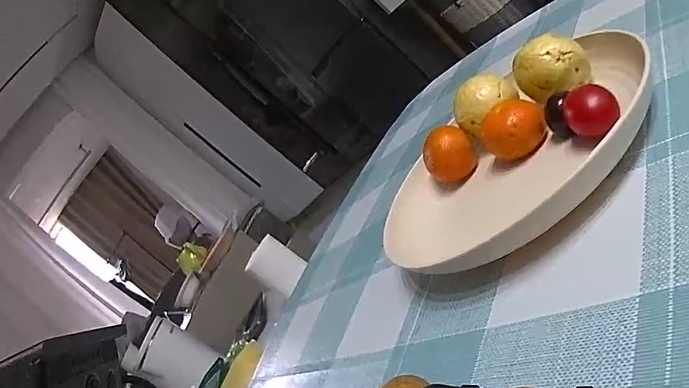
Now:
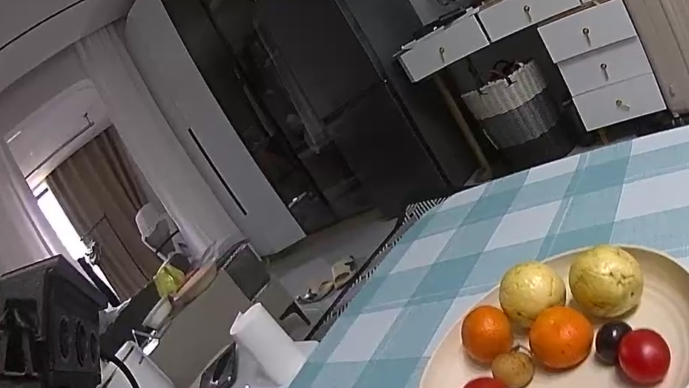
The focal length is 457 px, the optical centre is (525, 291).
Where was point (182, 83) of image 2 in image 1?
[165, 83]
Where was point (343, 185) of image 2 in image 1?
[351, 133]
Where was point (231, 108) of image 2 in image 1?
[220, 90]
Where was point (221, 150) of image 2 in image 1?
[220, 133]
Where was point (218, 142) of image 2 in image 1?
[216, 126]
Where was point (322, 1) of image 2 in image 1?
out of view
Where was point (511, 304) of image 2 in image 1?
[463, 115]
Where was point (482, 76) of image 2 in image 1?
out of view
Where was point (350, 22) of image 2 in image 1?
out of view
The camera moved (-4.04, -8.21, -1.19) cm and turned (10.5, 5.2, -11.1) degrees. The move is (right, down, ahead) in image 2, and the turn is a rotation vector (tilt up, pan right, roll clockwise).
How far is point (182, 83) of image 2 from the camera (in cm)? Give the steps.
Same point in image 1: (165, 83)
Lens distortion: too large to triangulate
Depth by eye ≈ 222.9 cm
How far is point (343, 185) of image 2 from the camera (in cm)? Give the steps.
Same point in image 1: (351, 133)
Lens distortion: too large to triangulate
Depth by eye ≈ 261.0 cm
